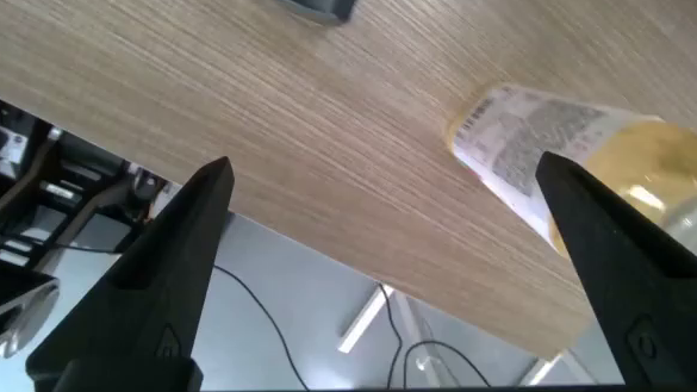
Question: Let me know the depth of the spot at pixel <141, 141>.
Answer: Roughly 261 mm.

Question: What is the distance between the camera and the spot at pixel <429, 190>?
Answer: Roughly 304 mm.

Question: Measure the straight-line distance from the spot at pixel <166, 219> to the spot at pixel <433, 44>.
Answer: Roughly 234 mm.

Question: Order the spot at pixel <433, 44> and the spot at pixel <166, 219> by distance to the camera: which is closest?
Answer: The spot at pixel <166, 219>.

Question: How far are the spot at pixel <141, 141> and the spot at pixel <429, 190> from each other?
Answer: Roughly 209 mm.

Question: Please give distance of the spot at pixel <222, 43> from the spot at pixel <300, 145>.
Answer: Roughly 83 mm.

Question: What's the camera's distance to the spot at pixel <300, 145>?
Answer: Roughly 279 mm.

